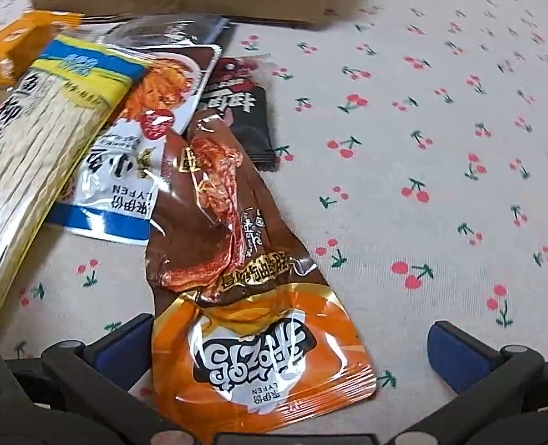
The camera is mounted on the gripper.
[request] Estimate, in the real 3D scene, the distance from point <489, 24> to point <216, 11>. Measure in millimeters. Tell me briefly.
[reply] approx 218 mm
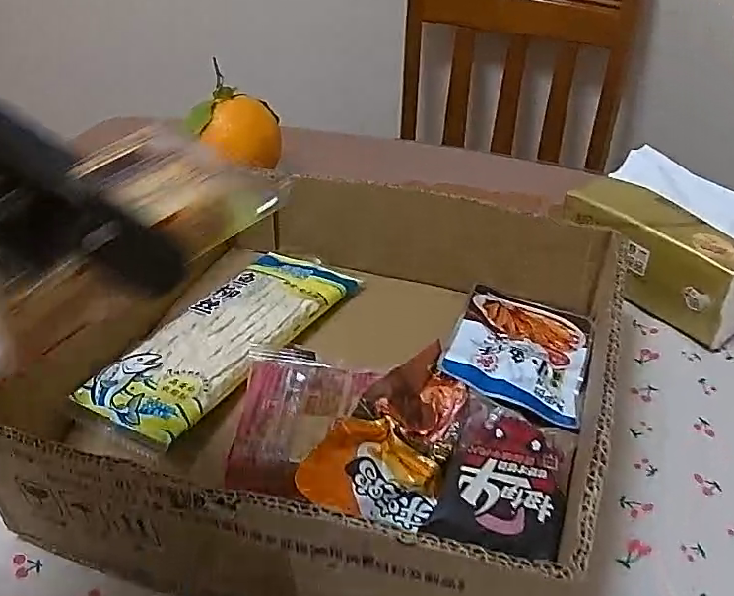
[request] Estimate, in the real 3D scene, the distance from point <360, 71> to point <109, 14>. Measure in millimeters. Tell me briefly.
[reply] approx 574 mm
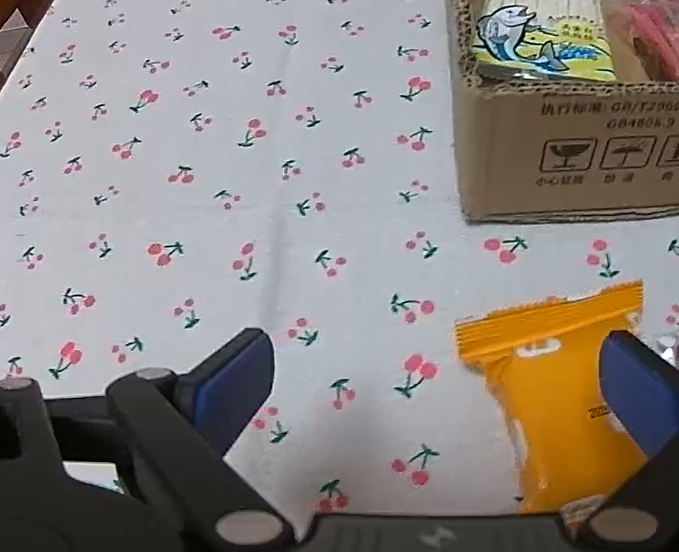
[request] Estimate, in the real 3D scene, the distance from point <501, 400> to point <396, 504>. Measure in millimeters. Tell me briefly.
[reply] approx 52 mm
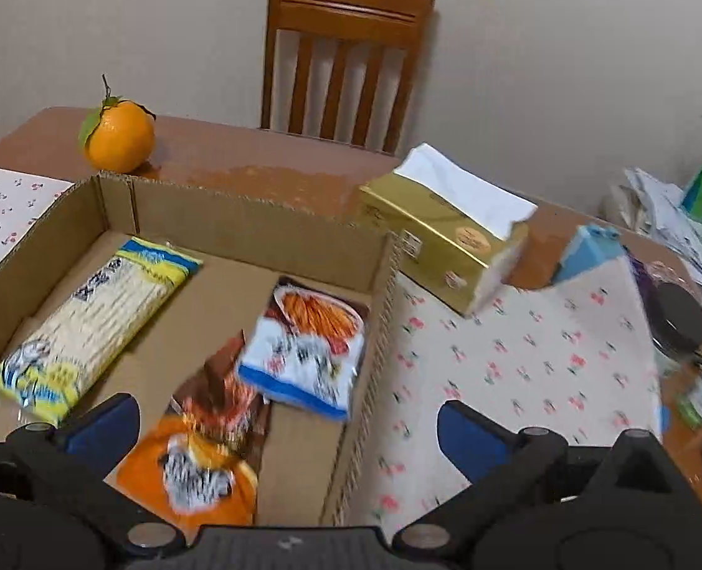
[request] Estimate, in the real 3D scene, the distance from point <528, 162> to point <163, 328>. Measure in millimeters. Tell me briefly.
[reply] approx 1123 mm
